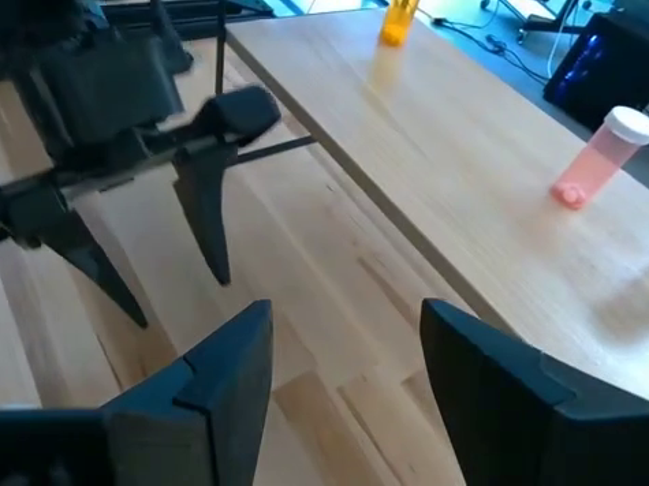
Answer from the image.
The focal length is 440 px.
Q1. If this photo were flipped left-to-right, would the pink bottle at [626, 131] appear to the left or right of the orange bottle at [395, 26]?
A1. left

Q2. Which direction, as seen by the camera, would carry the orange bottle at [395, 26] away from the pink bottle at [626, 131] rather than toward it: left or right?
A2. left

Q3. With view-space z negative in front of the camera, would the pink bottle at [626, 131] or the orange bottle at [395, 26] have a z of smaller magnitude? Answer the orange bottle at [395, 26] or the pink bottle at [626, 131].
A3. the pink bottle

Q4. With view-space z negative in front of the camera, would the orange bottle at [395, 26] or the pink bottle at [626, 131] have a z of greater magnitude? Answer the pink bottle at [626, 131] or the orange bottle at [395, 26].
A4. the orange bottle

